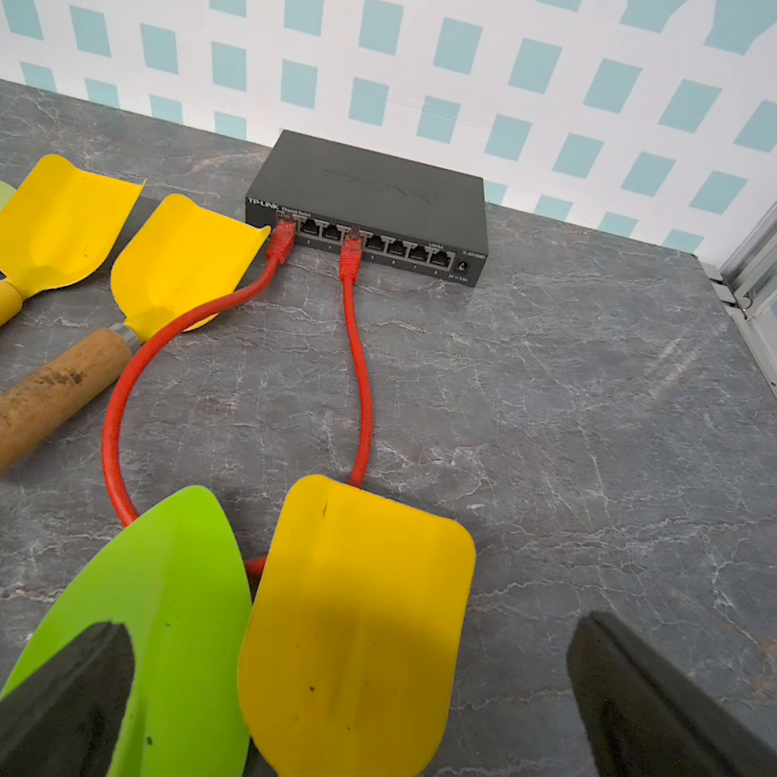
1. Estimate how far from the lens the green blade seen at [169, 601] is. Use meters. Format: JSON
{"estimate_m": 0.162}
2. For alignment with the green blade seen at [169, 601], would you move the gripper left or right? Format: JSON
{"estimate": "left"}
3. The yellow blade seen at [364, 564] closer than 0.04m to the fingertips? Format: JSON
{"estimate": false}
